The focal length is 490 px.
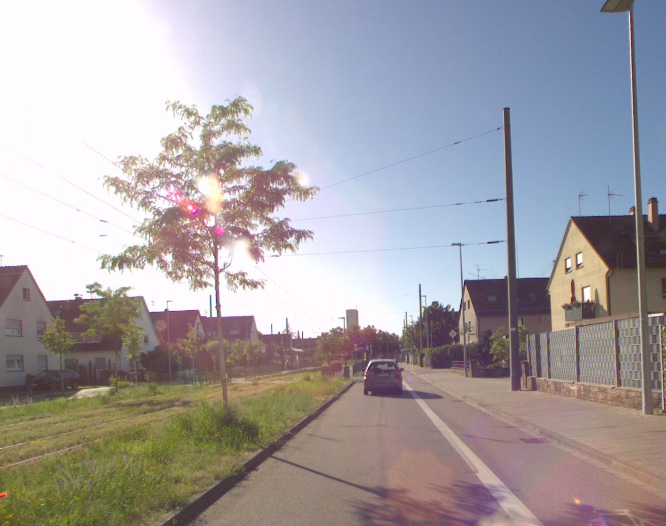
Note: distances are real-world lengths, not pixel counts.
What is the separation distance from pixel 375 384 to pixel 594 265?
68.9 ft

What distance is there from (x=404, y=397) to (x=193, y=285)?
10.5 meters

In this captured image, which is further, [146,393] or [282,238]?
[146,393]

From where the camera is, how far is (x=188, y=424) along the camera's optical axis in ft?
30.6

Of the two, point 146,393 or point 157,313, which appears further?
point 157,313

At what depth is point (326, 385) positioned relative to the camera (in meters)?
20.7

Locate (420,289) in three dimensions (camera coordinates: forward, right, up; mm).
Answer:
(64369, 11693, -3494)

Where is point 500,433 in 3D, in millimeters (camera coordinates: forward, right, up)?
(9211, 3406, -3364)

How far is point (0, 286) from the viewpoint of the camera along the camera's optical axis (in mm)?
39911

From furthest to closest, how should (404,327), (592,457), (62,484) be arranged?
(404,327), (592,457), (62,484)

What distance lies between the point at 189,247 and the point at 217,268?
50.4 inches

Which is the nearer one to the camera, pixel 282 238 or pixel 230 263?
pixel 282 238

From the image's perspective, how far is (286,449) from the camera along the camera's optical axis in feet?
26.5

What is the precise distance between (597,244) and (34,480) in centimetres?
3410

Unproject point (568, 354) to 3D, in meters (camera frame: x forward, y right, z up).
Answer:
(14.65, 7.47, -2.80)

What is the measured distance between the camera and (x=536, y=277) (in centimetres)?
6040

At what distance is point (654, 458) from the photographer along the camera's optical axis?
589 cm

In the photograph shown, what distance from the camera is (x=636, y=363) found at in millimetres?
10626

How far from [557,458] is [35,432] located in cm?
1048

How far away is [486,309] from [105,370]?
41.8 metres

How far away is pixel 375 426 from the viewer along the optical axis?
10638mm

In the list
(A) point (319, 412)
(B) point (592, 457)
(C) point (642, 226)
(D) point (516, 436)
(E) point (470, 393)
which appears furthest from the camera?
(E) point (470, 393)

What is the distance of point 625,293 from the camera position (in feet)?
99.1
